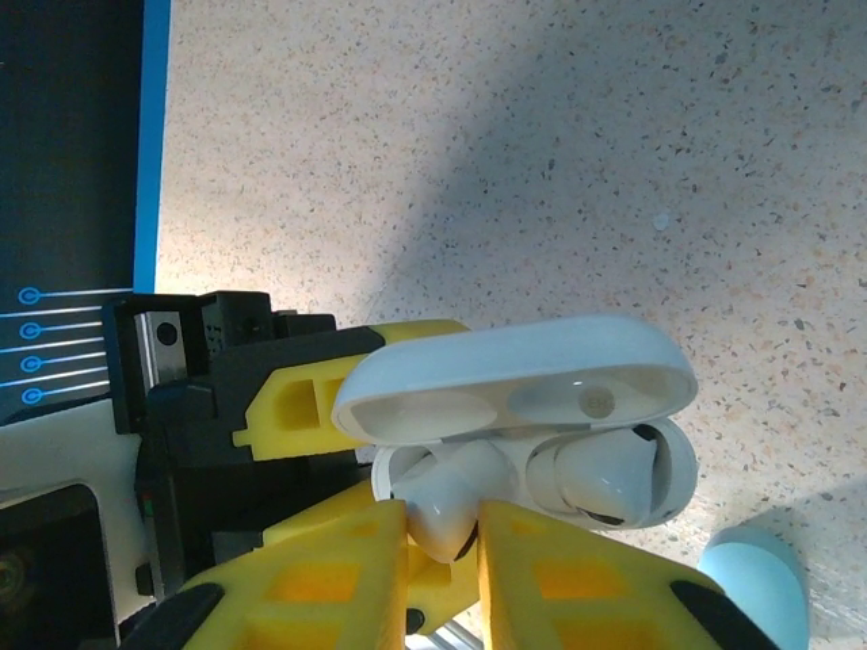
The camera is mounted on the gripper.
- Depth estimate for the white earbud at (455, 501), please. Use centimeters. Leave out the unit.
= 9.1
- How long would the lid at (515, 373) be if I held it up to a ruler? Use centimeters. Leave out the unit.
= 5.6
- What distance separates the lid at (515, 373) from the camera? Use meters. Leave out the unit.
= 0.080
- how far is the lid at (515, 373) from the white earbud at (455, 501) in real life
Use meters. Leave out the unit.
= 0.027
